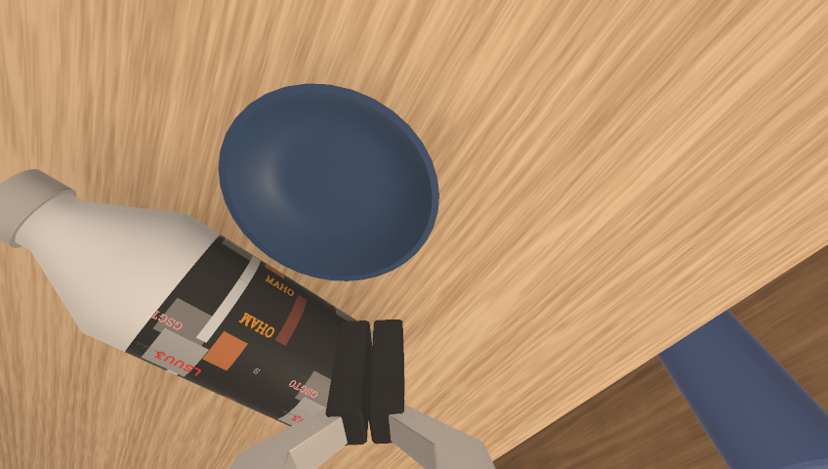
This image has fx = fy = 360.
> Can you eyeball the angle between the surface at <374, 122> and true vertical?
46 deg
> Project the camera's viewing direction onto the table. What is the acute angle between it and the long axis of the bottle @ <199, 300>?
49 deg
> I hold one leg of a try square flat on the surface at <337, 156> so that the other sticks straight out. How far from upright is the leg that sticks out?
0 deg
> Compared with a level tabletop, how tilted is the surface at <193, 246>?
88 deg
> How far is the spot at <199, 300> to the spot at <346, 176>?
0.08m
